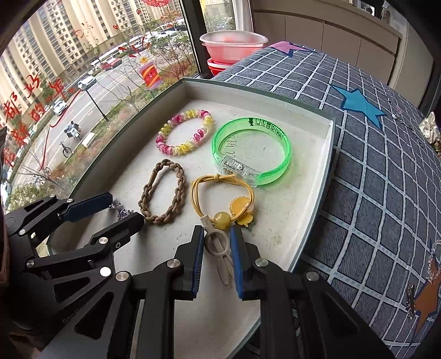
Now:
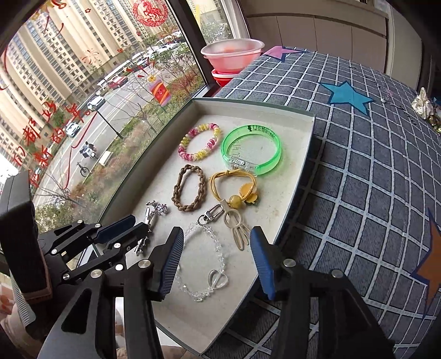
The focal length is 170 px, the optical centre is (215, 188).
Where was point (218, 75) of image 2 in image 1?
[214, 65]
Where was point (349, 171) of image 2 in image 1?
[364, 192]
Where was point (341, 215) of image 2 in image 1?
[352, 246]
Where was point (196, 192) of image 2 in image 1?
[171, 200]
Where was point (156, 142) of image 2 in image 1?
[130, 127]
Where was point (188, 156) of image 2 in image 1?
[168, 149]
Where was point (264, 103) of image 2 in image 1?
[271, 94]
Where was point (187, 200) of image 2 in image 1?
[159, 208]
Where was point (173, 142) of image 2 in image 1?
[152, 128]
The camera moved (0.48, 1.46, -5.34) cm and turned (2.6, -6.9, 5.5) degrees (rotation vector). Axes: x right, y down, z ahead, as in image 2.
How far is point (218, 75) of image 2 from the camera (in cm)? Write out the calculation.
In image 1: (214, 65)
Lens distortion: too large to triangulate
Depth ≈ 89.0 cm
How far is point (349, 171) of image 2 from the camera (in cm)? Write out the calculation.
In image 1: (364, 192)
Lens distortion: too large to triangulate
Depth ≈ 16.0 cm
